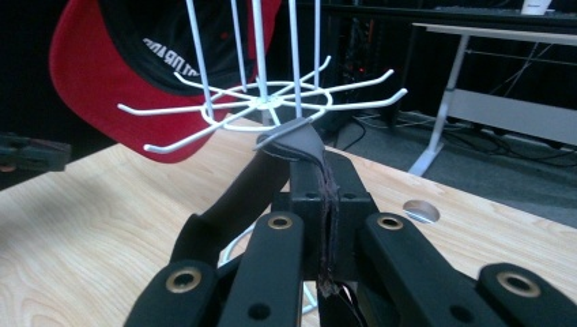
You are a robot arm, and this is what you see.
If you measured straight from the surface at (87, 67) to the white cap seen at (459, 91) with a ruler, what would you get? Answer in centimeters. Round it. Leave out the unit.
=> Not found
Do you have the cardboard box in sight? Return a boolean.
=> False
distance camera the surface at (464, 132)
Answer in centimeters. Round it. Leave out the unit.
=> 193
